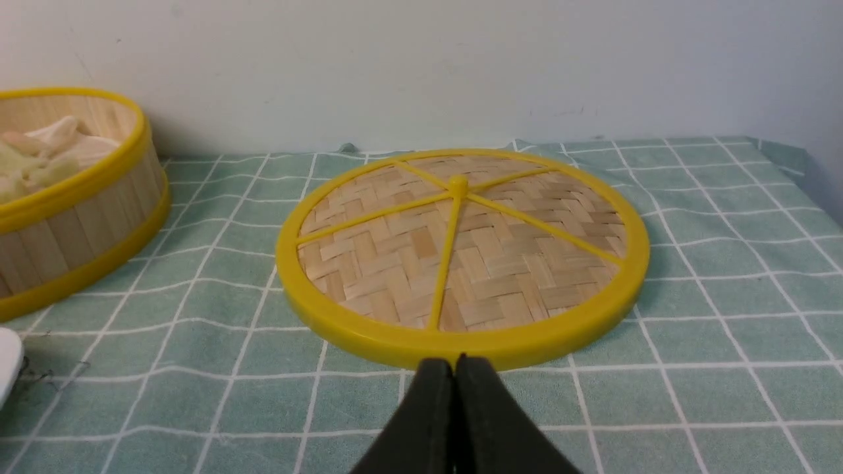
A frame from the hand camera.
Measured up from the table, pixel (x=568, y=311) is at 0.015 m.
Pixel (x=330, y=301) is 0.016 m above the table.
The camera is 0.245 m above the table.
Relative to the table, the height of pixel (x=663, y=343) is 0.000 m.
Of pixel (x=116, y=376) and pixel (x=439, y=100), pixel (x=116, y=376) is lower.
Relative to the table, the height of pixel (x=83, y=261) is 0.018 m.
